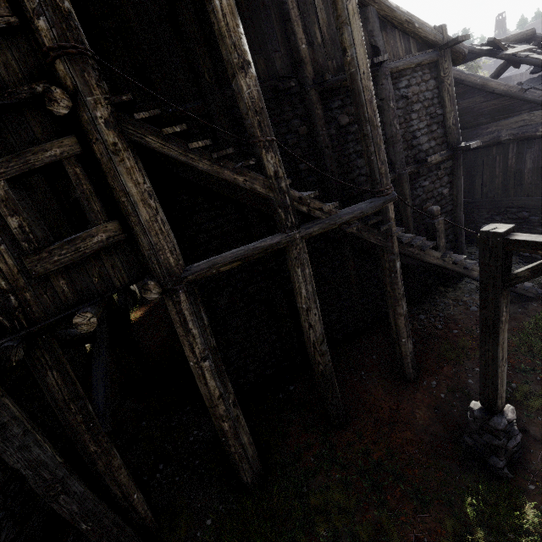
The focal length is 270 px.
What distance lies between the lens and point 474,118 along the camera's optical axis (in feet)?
36.3

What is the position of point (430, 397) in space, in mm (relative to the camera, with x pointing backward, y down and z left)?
(-6945, 3245, -4091)

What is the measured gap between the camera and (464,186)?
1215 cm

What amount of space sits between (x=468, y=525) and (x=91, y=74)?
8983 mm

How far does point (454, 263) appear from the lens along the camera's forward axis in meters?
7.01

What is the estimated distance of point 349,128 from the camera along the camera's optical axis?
25.0 feet

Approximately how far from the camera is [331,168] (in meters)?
7.53

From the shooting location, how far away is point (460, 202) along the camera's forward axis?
31.7ft

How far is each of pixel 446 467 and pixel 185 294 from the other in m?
6.21

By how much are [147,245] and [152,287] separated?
26.4 inches

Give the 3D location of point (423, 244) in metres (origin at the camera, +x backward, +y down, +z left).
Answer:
(-6.64, -0.65, -3.73)

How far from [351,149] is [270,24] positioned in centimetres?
354

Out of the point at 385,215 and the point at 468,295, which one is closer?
the point at 385,215

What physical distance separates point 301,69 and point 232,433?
845 centimetres

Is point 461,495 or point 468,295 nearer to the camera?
point 461,495

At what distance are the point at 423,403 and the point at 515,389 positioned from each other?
84.3 inches

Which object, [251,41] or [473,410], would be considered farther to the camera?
[251,41]

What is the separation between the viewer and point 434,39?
7820 mm

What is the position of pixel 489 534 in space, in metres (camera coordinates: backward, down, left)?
(-4.47, 4.35, -3.61)

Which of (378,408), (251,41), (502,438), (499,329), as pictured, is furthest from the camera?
(378,408)

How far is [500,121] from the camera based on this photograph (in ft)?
33.6

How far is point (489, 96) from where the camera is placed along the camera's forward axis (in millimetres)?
10281

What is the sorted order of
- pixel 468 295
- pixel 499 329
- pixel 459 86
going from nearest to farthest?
pixel 499 329
pixel 468 295
pixel 459 86
